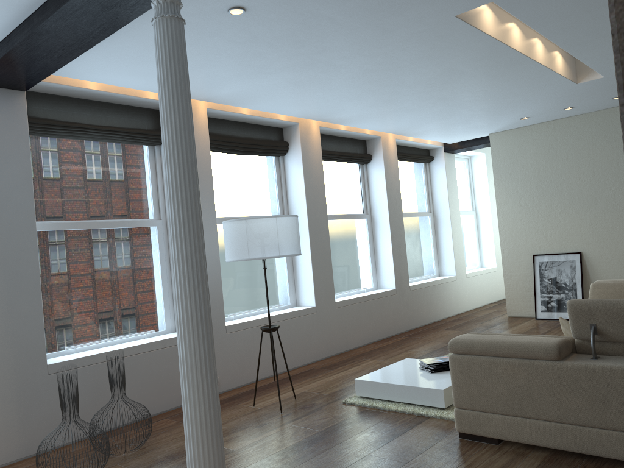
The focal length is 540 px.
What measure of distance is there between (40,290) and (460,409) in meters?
3.36

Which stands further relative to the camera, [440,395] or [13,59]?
[440,395]

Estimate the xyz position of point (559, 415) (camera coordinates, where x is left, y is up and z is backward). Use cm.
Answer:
(-151, -111, -330)

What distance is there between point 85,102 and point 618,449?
4991 millimetres

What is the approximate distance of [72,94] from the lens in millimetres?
4885

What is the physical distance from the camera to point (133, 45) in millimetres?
3915

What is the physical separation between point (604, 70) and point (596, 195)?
263cm

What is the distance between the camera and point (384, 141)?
8.26m

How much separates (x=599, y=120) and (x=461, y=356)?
18.5 ft

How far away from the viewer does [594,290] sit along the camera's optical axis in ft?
21.0

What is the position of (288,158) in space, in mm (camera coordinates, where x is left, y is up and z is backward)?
(303, 981, -6987)

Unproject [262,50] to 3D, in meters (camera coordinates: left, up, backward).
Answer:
(0.39, 1.44, -4.25)

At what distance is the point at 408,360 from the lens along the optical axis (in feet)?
18.0

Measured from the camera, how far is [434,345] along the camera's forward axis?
23.0ft

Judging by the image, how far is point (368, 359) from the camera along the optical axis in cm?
658

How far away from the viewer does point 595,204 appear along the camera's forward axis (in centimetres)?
782

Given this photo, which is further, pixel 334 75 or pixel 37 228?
pixel 334 75

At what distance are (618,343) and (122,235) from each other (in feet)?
14.0

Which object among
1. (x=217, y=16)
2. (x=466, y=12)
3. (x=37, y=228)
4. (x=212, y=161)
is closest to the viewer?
(x=217, y=16)

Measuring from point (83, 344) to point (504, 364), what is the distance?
3565mm

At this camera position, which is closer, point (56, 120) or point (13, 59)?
point (13, 59)

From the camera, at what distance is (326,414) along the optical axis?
4574 millimetres

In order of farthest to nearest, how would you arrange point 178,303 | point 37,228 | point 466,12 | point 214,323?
point 214,323
point 37,228
point 466,12
point 178,303
